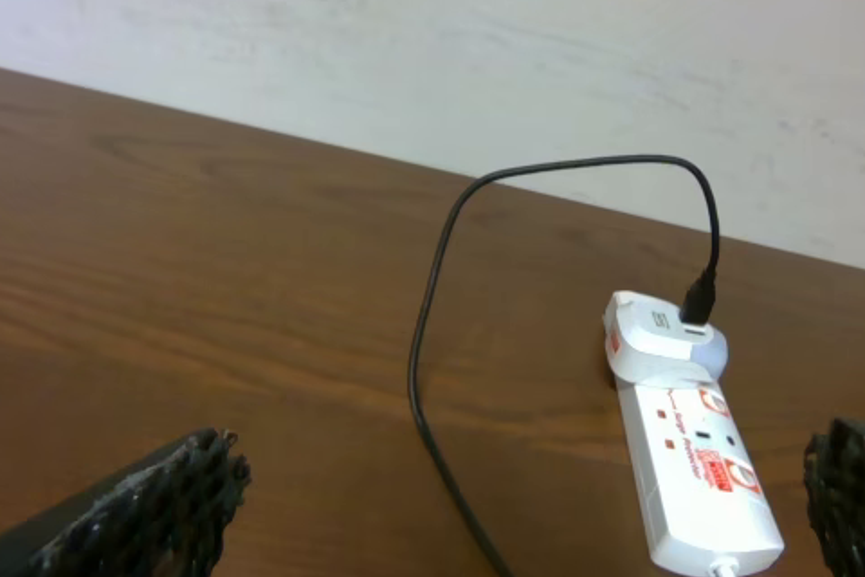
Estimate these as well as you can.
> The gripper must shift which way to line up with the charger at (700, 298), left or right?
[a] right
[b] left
a
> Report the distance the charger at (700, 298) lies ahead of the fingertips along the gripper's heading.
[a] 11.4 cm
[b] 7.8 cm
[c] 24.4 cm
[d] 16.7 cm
c
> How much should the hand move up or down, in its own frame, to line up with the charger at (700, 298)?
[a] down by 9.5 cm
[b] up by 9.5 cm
a
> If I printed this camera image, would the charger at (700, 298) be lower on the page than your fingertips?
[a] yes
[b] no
b
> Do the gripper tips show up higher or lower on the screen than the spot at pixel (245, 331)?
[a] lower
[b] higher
a
